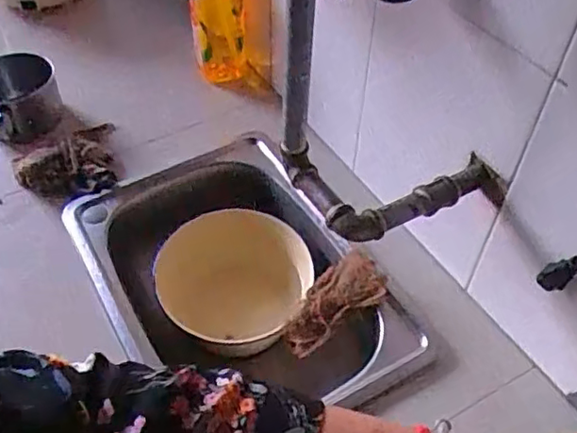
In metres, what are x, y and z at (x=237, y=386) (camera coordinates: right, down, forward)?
(-0.027, 0.090, 0.324)

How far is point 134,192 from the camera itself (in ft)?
3.01

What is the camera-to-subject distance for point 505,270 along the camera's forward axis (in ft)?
2.42

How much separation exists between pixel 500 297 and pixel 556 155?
228mm

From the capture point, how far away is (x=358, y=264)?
80.4cm

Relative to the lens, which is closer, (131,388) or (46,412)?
(46,412)

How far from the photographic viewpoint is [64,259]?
0.86 m

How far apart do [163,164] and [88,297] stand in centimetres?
24.6

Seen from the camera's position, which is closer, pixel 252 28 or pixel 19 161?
pixel 19 161

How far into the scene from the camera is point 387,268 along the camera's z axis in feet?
2.61

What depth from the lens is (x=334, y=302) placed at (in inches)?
31.55

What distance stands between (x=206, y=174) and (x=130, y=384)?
651mm

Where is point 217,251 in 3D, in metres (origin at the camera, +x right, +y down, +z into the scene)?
(-0.109, 0.053, 0.927)

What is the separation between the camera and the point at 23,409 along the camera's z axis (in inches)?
11.01

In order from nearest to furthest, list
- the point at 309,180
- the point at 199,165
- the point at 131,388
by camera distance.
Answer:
the point at 131,388, the point at 309,180, the point at 199,165

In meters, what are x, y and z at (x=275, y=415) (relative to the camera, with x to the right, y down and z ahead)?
(-0.007, 0.102, 0.312)

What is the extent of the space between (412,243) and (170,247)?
362mm

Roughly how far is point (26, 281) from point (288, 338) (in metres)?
0.38

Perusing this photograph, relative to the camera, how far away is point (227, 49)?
3.608 feet

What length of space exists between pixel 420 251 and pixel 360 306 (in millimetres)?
102

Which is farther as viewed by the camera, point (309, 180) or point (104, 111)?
point (104, 111)

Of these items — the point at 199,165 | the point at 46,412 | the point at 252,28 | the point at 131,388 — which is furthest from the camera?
the point at 252,28

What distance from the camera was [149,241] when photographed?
0.91 m
